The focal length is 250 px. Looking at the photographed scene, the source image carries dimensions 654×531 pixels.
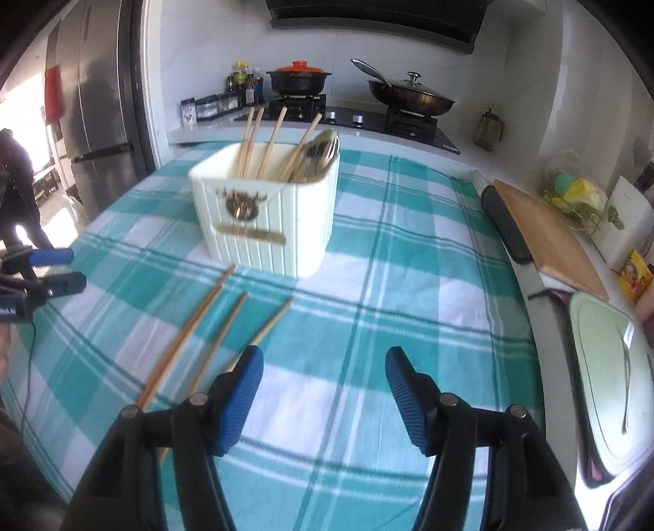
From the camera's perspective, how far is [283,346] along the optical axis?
245mm

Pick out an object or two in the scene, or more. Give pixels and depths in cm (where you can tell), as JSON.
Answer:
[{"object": "wooden cutting board", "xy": [547, 237]}, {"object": "fridge", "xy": [98, 114]}, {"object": "teal checked tablecloth", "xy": [408, 266], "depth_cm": 33.2}, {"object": "orange lid", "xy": [299, 67], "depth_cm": 65.9}, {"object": "cream ribbed utensil holder", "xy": [270, 217], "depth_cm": 24.6}, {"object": "pale green tray", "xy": [604, 376]}]

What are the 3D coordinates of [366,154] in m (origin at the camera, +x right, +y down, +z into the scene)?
(0.118, -0.348, 0.611)

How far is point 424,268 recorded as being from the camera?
33.1 centimetres

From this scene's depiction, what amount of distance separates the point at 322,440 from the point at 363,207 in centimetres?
36.8

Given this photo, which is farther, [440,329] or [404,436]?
[440,329]

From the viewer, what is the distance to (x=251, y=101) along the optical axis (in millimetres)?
930

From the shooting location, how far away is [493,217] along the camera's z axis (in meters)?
0.418

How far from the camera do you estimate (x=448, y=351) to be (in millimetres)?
246

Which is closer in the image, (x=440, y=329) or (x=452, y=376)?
(x=452, y=376)

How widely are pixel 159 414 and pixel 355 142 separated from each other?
0.700 m

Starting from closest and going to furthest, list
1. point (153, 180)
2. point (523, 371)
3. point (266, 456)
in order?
point (266, 456) < point (523, 371) < point (153, 180)

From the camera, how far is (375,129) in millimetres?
651

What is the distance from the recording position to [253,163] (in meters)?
0.313

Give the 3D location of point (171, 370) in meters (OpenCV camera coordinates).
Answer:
(-0.154, 0.089, 0.211)

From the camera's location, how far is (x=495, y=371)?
0.747ft

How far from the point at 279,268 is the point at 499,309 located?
0.305 m

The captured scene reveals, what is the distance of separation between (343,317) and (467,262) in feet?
0.755
